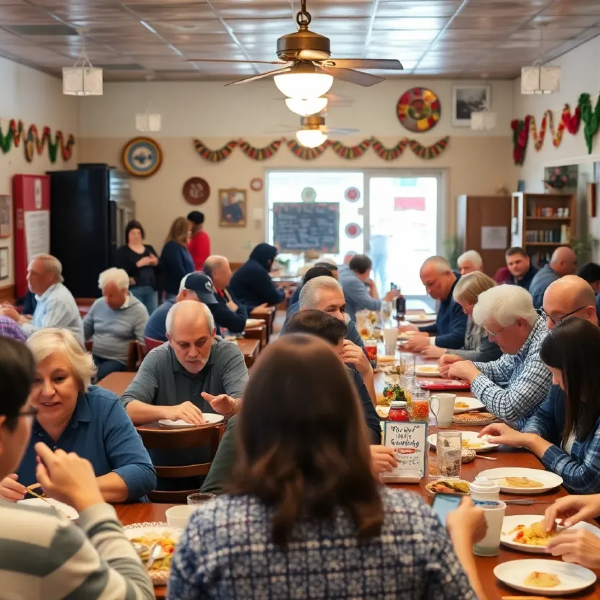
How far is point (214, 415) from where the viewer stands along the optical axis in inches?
152

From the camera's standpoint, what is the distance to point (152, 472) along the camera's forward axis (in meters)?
2.93

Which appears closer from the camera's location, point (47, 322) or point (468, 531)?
point (468, 531)

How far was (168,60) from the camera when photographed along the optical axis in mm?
10516

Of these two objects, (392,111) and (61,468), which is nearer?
(61,468)

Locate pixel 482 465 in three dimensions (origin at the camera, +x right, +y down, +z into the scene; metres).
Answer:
(0.64, 0.58, 3.12)

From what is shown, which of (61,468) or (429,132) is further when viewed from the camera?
(429,132)

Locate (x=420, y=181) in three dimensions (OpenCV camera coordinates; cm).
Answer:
(173, -171, 1280)

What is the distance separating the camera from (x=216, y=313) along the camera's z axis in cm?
655

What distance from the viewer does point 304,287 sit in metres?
4.43

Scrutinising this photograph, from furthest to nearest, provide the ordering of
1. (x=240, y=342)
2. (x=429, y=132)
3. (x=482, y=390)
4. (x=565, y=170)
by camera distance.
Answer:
(x=429, y=132), (x=565, y=170), (x=240, y=342), (x=482, y=390)

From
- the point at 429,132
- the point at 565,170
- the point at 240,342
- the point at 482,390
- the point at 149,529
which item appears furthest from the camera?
the point at 429,132

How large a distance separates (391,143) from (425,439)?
10.0m

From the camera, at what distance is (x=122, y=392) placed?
4.60 metres

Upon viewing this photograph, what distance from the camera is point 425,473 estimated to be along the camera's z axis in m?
2.96

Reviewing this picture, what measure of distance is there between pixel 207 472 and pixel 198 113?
976 centimetres

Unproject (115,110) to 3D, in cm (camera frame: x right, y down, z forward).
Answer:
(-262, -269, 1262)

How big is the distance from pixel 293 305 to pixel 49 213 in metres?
6.86

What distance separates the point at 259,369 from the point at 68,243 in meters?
10.3

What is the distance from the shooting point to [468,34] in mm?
8836

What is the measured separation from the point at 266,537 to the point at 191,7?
6790 millimetres

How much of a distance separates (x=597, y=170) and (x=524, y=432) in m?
6.33

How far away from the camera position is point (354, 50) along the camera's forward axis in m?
9.84
